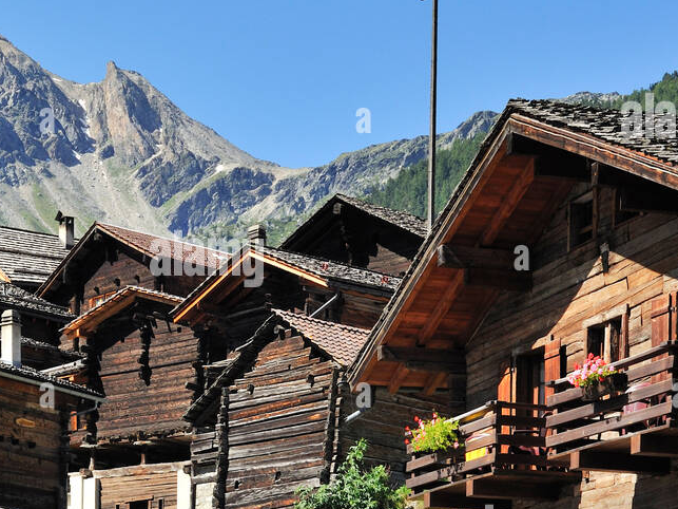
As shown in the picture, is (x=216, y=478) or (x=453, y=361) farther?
(x=216, y=478)

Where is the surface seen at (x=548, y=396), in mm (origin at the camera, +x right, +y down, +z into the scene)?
(3347, 2273, 27009)

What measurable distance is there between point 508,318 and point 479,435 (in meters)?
3.75

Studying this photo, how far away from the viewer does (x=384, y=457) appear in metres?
44.2

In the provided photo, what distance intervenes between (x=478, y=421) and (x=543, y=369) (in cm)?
278

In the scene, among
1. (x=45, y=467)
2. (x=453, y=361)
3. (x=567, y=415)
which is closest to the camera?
(x=567, y=415)

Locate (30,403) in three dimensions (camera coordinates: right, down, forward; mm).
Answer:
(-10351, 5002, 55349)

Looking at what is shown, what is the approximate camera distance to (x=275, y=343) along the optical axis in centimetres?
4704

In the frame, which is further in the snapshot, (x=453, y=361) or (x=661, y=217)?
(x=453, y=361)

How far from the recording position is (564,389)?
25.7 metres

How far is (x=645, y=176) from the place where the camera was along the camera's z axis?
22.8m

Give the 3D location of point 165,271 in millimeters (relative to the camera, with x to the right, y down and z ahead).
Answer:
(-6932, 688, 66359)

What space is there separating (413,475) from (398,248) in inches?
1436

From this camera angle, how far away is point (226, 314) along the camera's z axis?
191ft

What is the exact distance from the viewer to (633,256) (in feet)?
83.6

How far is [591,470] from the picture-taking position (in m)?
25.4

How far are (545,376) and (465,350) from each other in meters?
2.91

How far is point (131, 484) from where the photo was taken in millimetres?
58470

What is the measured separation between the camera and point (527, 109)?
25.3 m

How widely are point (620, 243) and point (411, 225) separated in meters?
37.6

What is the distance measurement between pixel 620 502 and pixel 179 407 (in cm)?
3551

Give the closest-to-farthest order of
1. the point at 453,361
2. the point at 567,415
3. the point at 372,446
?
the point at 567,415 < the point at 453,361 < the point at 372,446

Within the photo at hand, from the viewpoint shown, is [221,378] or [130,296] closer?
[221,378]
